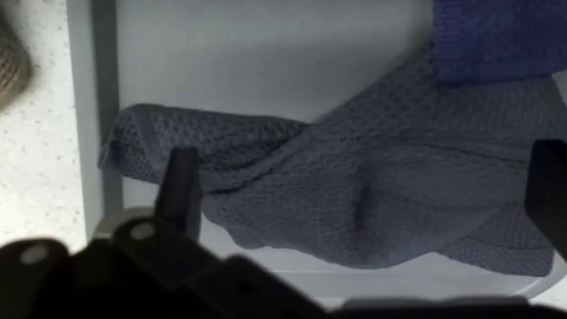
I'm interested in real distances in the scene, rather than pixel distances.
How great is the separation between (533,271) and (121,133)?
0.231m

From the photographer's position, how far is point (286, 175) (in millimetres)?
303

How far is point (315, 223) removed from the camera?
320 millimetres

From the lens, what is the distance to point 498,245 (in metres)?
0.330

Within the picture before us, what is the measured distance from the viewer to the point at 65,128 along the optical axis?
33.2cm

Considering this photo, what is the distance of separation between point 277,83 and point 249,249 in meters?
0.116

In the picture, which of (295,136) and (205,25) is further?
(295,136)

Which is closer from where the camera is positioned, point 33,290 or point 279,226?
point 33,290

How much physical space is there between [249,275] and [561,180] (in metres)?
0.088

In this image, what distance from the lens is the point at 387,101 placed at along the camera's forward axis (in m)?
0.291

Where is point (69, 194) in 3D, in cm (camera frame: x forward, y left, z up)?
(36.0, 12.7, -2.1)

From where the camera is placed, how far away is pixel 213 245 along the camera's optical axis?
39.0 cm

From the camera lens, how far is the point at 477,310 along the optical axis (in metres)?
0.096

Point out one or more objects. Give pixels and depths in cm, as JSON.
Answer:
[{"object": "gray cloth", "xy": [344, 198], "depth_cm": 31.0}]

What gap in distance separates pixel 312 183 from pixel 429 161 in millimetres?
57

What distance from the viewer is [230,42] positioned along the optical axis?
306 mm

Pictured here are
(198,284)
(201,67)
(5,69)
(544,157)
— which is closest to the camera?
(198,284)

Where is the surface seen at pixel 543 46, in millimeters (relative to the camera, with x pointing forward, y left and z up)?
(282, -118, 52)
